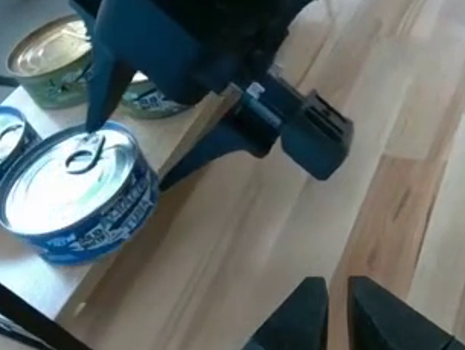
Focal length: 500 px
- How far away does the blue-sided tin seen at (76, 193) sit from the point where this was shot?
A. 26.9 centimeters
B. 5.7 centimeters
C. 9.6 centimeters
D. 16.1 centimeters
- A
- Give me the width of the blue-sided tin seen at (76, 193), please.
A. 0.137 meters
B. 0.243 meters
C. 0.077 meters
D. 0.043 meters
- C
